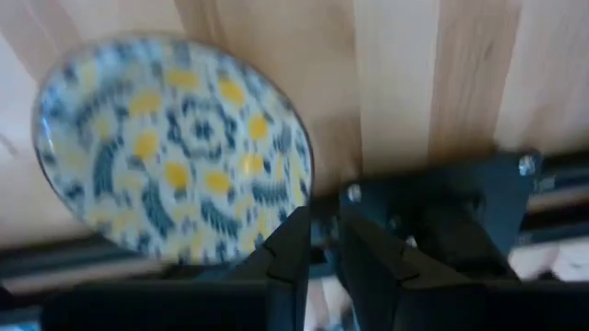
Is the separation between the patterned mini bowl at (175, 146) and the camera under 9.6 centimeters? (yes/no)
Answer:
No.
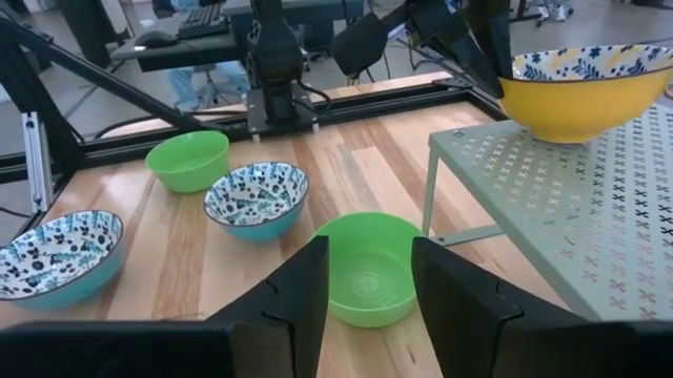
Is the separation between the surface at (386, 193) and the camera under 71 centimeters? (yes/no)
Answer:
Yes.
